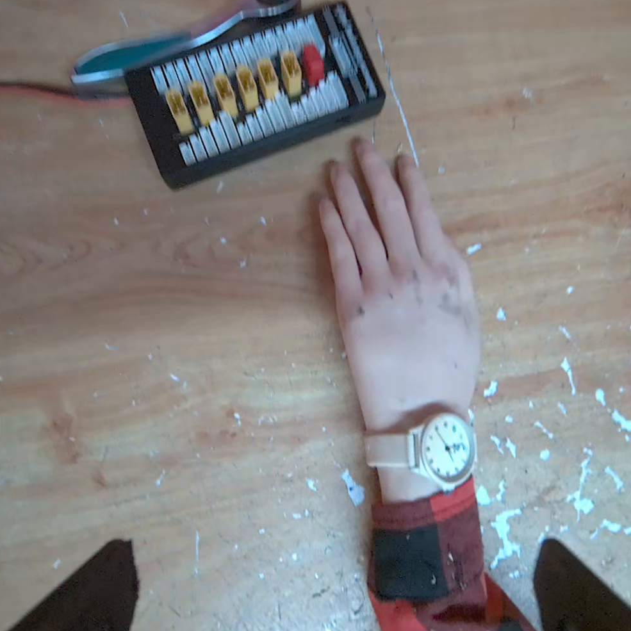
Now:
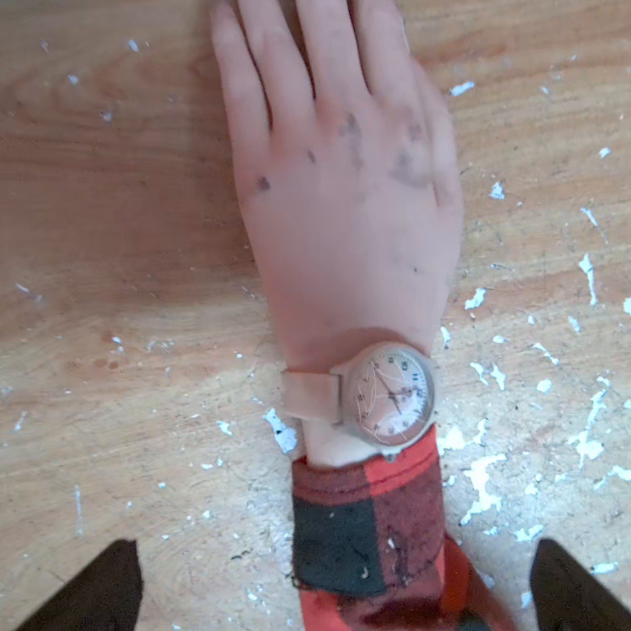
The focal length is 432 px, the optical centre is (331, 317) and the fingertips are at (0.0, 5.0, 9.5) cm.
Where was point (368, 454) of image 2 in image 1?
[432, 491]
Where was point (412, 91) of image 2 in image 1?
[448, 256]
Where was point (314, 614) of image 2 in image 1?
[393, 620]
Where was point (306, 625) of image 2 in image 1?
out of view
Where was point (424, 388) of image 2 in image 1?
[467, 445]
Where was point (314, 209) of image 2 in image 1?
[391, 328]
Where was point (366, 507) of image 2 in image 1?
[432, 530]
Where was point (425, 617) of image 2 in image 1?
[476, 618]
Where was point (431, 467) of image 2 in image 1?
[473, 506]
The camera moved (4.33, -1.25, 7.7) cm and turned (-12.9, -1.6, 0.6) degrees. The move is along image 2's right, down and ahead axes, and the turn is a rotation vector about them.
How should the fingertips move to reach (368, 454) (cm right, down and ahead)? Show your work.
Same point in image 1: (432, 491)
Lens distortion: small
With the camera's turn undone = (432, 491) rotated by (12.9, 1.6, -0.6) degrees = (440, 385)
Disparity in x = 440 - 368 = 72 px
Pixels from centre = 440 - 331 = 109 px
Depth = (focal length · move right - pixels from centre · move ahead) / disparity = (432 · 4.33 - 109 · 7.7) / 72 = (1870.56 - 839.3) / 72 = 1031.26 / 72 = 14.3 cm
Right of the camera ≈ 1.2 cm
Down from the camera ≈ 4.3 cm
Offset = (right, down, depth) - fingertips = (1.2, 4.3, 14.3) - (0.0, 5.0, 9.5) = (1.2, -0.7, 4.8) cm
Is that point where the fingertips would close? no
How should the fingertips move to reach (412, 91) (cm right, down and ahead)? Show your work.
Same point in image 1: (448, 256)
Lens distortion: small, but non-square pixels can throw off triangulation
Estimated depth ≈ 15.2 cm
Right of the camera ≈ 2.9 cm
Down from the camera ≈ -7.5 cm
Offset = (right, down, depth) - fingertips = (2.9, -7.5, 15.2) - (0.0, 5.0, 9.5) = (2.9, -12.5, 5.7) cm
Is that point where the fingertips would close? no
